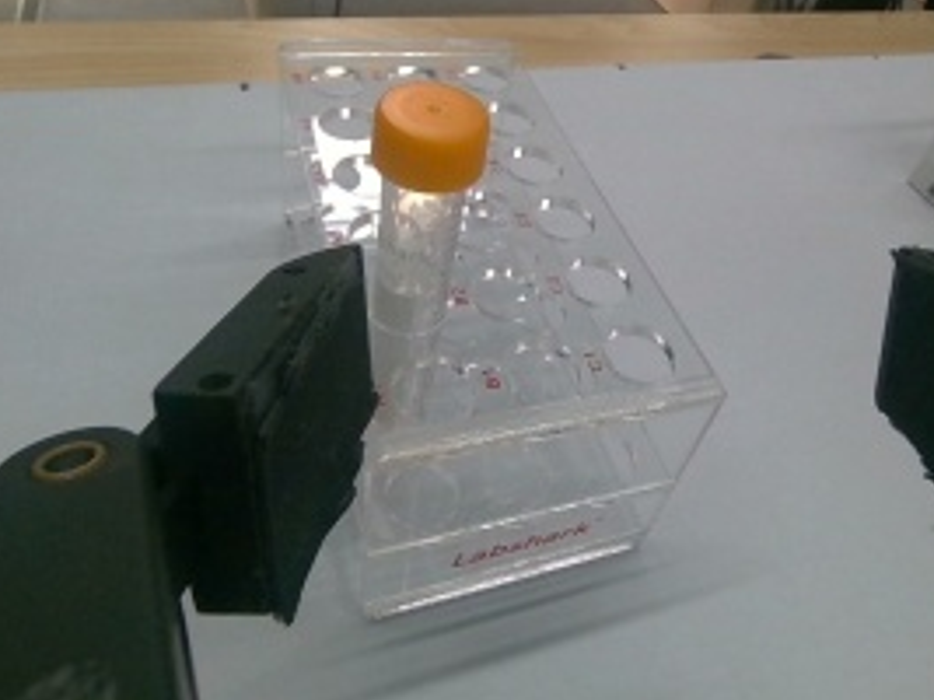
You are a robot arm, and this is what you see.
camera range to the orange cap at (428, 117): 5 inches
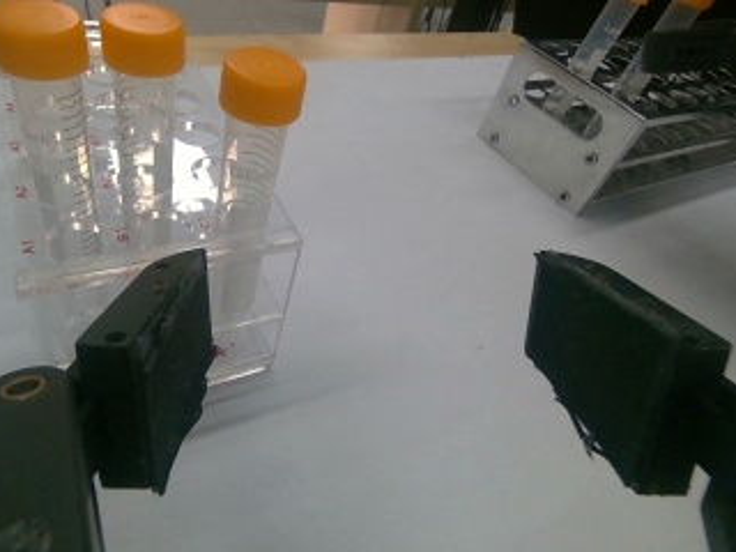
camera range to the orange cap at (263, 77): 5 inches
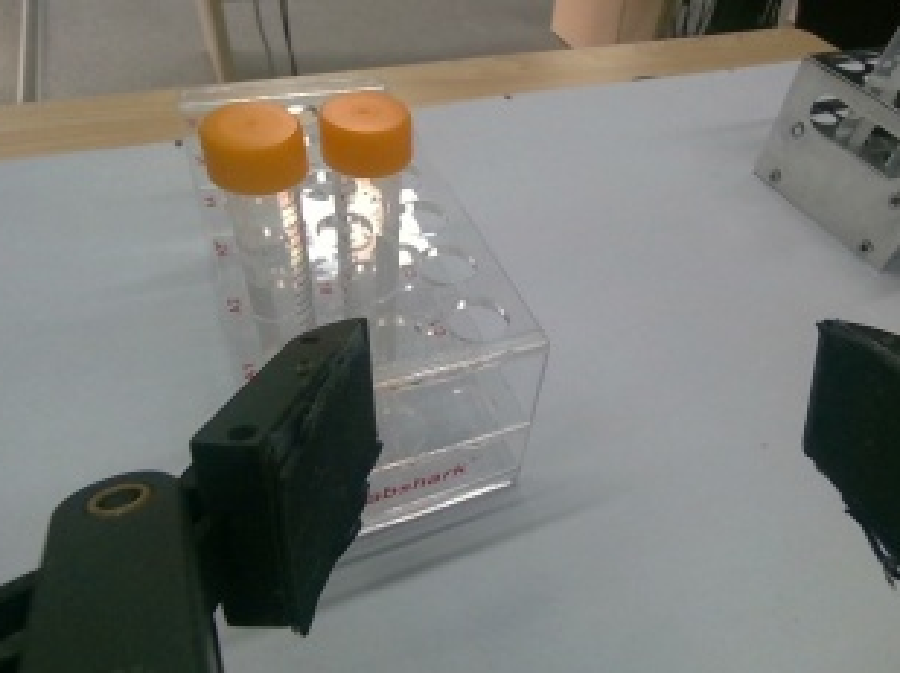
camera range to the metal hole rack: 12 inches
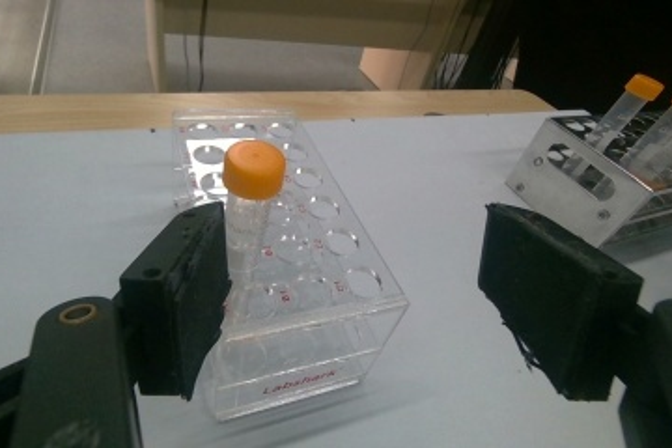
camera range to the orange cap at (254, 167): 5 inches
